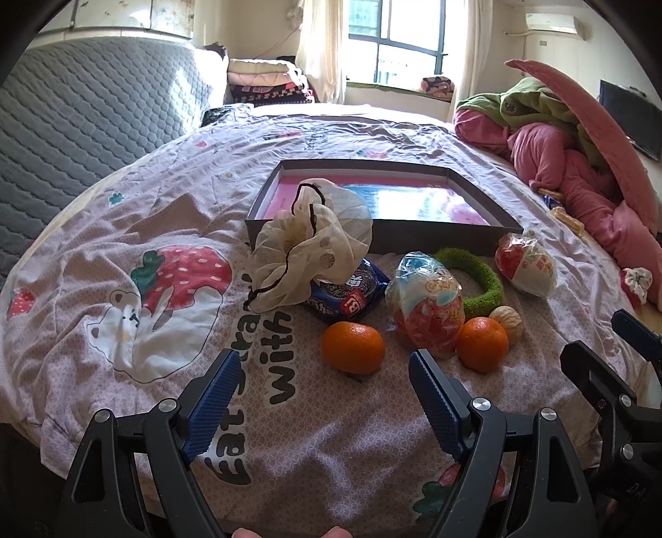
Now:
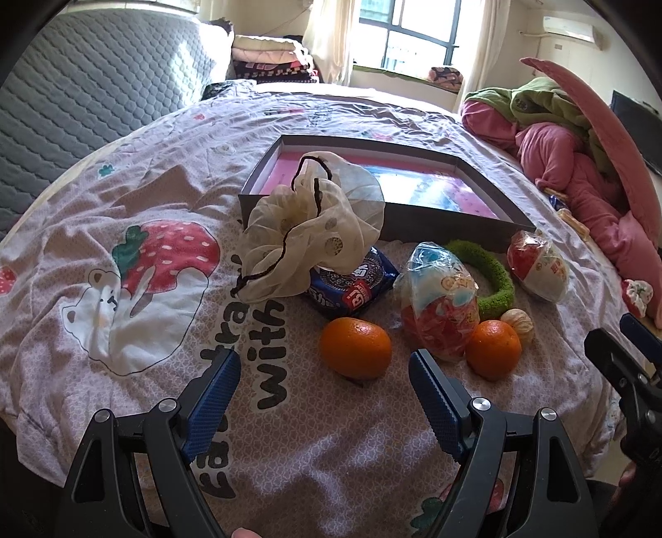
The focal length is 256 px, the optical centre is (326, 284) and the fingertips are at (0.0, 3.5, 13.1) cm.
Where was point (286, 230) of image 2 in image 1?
[288, 249]
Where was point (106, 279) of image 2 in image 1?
[127, 299]
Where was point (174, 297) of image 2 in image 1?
[192, 312]
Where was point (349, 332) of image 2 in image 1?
[346, 333]
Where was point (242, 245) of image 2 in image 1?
[250, 265]
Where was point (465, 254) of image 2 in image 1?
[454, 260]
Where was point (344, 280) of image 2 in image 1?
[342, 291]
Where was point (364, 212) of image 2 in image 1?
[355, 229]
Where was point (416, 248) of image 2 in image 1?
[403, 258]
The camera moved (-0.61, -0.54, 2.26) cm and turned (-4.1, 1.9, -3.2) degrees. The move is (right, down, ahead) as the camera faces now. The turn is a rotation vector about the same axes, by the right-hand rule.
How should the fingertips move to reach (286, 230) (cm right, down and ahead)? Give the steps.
Match in image 1: (288, 249)
Lens distortion: small
Corrected for the turn = (288, 249) rotated by (4.1, -1.9, 3.2) degrees = (281, 228)
Parallax in x = 281 - 286 = -5 px, too small to triangulate
Depth by eye ≈ 14.6 cm
Right of the camera = (x - centre x) · depth / focal length = (286 - 326) · 14.6 / 256 = -2.3 cm
Down from the camera = (y - centre y) · depth / focal length = (230 - 284) · 14.6 / 256 = -3.1 cm
From the fingertips = (right, down, depth) - fingertips = (-2.3, -3.1, 14.6) - (0.0, 3.5, 13.1) = (-2.3, -6.6, 1.5) cm
Between the fingers? no
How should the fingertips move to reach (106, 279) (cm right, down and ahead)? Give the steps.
Match in image 1: (127, 299)
Lens distortion: too large to triangulate
Depth by eye ≈ 15.4 cm
Right of the camera ≈ -18.3 cm
Down from the camera ≈ -0.3 cm
From the fingertips = (right, down, depth) - fingertips = (-18.3, -0.3, 15.4) - (0.0, 3.5, 13.1) = (-18.3, -3.8, 2.3) cm
Between the fingers? no
